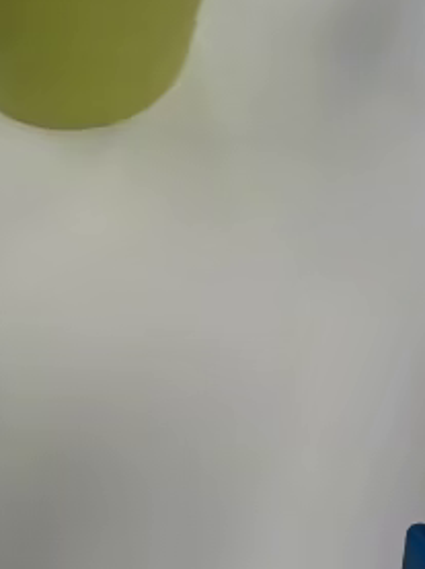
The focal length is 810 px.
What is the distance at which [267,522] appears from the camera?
0.43m

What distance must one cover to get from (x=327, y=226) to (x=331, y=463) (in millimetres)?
144

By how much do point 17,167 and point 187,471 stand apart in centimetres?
21.4

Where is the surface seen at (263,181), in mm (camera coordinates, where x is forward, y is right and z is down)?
(512, 31, -63)

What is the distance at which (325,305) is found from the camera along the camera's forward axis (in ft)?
1.58

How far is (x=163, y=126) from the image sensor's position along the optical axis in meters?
0.52

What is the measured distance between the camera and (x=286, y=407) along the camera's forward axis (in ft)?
1.49

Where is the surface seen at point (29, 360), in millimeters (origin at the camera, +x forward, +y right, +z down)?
(447, -103, 43)

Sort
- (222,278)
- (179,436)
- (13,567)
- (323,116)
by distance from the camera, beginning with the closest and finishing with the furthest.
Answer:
(13,567) → (179,436) → (222,278) → (323,116)

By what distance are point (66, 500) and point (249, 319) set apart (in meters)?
0.15

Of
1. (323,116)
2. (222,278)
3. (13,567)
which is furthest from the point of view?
(323,116)

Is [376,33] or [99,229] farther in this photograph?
[376,33]

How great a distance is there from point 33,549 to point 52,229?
187mm

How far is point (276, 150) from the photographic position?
1.712 ft

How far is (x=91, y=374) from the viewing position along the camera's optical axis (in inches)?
17.63

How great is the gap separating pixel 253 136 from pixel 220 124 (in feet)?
0.07

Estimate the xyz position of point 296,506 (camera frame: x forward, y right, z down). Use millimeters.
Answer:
(432, 44, 118)

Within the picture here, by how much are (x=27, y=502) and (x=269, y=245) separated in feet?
0.68

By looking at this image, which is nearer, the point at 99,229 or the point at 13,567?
the point at 13,567

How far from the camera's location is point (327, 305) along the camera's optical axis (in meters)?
0.48

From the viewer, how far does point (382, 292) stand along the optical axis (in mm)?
490

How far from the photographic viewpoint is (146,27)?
1.429ft

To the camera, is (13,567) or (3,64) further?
(3,64)
